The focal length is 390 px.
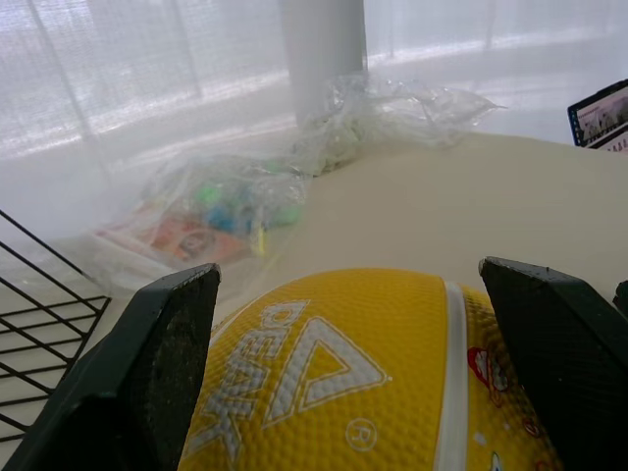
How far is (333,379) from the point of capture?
0.263ft

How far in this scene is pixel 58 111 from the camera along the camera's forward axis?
498 mm

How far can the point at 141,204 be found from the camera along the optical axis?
22.85 inches

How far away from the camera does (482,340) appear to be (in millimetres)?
92

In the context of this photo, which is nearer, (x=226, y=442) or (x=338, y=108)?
(x=226, y=442)

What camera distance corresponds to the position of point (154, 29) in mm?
549

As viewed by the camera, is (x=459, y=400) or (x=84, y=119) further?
(x=84, y=119)

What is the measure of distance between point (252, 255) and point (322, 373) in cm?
32.7

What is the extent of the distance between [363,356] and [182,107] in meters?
0.610

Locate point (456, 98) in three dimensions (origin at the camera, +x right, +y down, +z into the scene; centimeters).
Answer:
(22.3, -21.3, 59.7)

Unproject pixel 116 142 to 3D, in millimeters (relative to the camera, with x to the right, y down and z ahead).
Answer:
(-286, -134, 554)

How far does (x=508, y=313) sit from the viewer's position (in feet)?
0.285

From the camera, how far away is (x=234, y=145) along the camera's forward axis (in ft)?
2.245

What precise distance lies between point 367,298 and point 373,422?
0.035m

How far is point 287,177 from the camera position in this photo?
0.522 m

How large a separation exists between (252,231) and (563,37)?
33.90 inches

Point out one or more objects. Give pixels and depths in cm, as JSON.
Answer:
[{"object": "ball", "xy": [372, 413], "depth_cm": 7.4}]

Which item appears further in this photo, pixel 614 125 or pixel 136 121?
pixel 614 125
